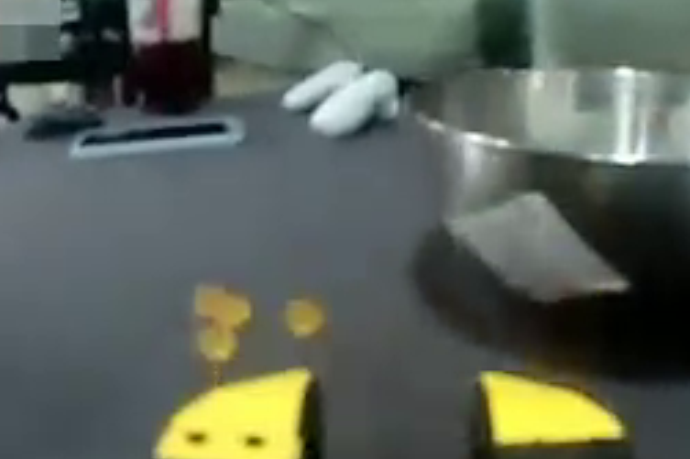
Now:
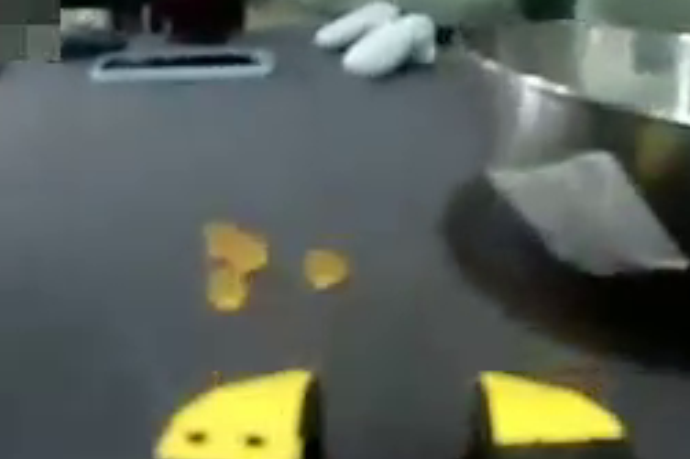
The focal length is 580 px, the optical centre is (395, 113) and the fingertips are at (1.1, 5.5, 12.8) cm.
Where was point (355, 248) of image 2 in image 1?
[330, 297]
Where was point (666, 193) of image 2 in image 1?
[610, 222]
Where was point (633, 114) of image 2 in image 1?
[569, 158]
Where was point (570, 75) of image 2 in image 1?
[512, 126]
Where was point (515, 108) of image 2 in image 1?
[460, 163]
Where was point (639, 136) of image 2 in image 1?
[579, 175]
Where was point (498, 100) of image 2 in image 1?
[445, 156]
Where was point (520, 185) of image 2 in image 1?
[473, 229]
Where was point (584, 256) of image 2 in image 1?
[533, 286]
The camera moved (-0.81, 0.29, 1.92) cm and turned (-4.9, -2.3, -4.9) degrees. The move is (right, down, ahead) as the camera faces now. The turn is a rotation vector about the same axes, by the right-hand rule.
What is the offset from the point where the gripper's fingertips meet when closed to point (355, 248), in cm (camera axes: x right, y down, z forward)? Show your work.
Match in image 1: (330, 297)
Lens distortion: too large to triangulate
Depth ≈ 23.8 cm
Right of the camera ≈ -1.7 cm
Down from the camera ≈ 5.7 cm
Offset = (right, down, depth) - fingertips = (-1.7, 5.7, 23.8) - (1.1, 5.5, 12.8) = (-2.8, 0.2, 11.0) cm
If I closed now, would that point be between the fingertips? no
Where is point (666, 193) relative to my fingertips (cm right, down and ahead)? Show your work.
Match in image 1: (610, 222)
Lens distortion: too large to triangulate
Depth ≈ 14.6 cm
Right of the camera ≈ 7.5 cm
Down from the camera ≈ 2.2 cm
Offset = (right, down, depth) - fingertips = (7.5, 2.2, 14.6) - (1.1, 5.5, 12.8) = (6.4, -3.3, 1.8) cm
If I closed now, would that point be between the fingertips? no
